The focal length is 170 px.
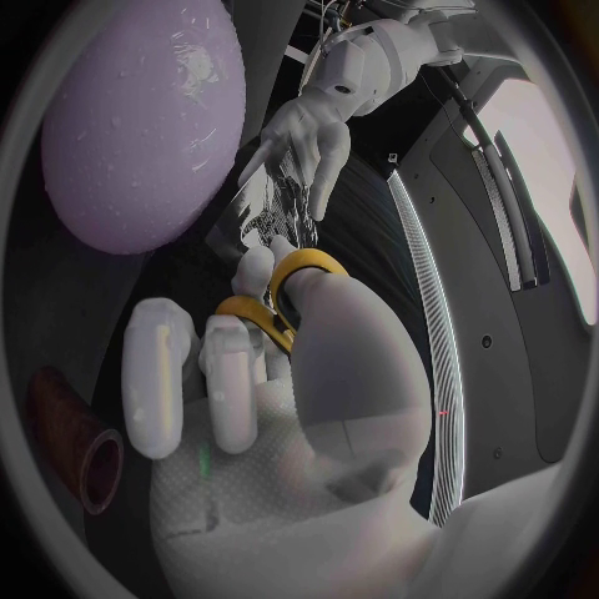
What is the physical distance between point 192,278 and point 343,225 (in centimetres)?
99.8

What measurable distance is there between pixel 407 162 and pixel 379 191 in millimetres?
789

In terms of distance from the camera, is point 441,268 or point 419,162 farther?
point 419,162

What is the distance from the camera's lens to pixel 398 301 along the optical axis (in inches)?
44.82

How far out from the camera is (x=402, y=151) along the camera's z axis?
6.181 ft

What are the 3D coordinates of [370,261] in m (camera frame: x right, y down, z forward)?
(0.541, -0.214, 1.127)

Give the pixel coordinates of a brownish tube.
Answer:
(75, 444)

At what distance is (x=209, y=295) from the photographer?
0.578 meters

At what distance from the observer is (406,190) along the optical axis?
5.894 feet

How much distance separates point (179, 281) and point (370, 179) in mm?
2230

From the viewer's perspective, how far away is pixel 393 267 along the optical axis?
126.2cm

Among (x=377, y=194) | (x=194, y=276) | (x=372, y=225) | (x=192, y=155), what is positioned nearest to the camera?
(x=192, y=155)

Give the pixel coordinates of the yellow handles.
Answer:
(281, 293)

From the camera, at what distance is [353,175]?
5.249 ft

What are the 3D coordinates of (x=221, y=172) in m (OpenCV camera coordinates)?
(-0.053, -0.073, 0.102)

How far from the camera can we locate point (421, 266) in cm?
138.5

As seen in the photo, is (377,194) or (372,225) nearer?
(372,225)

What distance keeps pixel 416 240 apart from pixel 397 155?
4.427 feet

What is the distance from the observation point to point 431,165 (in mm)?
1439
